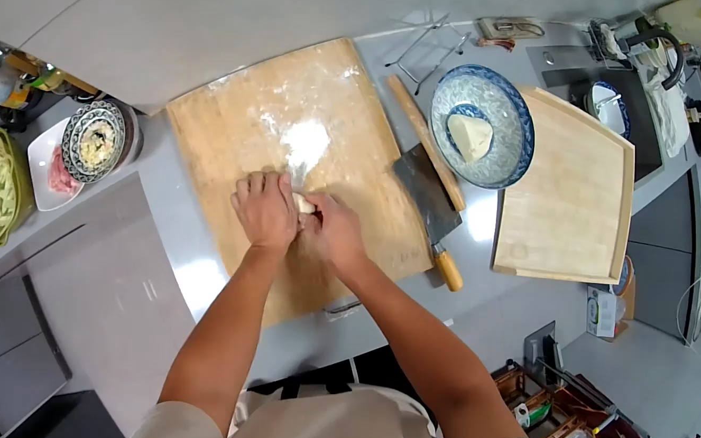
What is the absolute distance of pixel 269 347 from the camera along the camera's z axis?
22.28 inches

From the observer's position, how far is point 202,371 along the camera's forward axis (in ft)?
0.971

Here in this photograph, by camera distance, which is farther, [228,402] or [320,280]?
[320,280]

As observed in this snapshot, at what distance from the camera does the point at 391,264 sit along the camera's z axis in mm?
582

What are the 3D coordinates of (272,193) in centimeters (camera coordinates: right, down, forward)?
(-11.8, -4.0, 48.3)

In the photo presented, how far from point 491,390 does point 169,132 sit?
65.0cm

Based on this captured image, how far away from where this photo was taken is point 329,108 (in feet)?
1.789

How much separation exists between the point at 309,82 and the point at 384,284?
364 millimetres

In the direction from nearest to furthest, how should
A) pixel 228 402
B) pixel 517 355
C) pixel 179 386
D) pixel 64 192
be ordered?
pixel 179 386 → pixel 228 402 → pixel 64 192 → pixel 517 355

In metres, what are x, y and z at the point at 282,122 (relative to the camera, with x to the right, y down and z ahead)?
(-0.113, -0.169, 0.535)

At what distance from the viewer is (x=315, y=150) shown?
0.547 metres

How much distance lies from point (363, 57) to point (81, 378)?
75.68 inches

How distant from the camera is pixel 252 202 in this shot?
0.484 metres

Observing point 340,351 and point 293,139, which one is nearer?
point 293,139

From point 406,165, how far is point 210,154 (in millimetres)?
341

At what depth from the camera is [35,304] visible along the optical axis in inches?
41.99

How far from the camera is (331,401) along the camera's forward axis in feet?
1.223

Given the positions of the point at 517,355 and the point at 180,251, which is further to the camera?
the point at 517,355

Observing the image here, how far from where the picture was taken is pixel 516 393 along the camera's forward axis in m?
1.439

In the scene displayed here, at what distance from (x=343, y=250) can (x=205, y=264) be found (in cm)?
26.7

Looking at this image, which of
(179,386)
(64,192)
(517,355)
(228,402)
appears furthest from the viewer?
(517,355)

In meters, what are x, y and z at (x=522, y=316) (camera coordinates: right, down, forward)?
(1.008, 0.520, 1.619)

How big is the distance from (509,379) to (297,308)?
1.439m
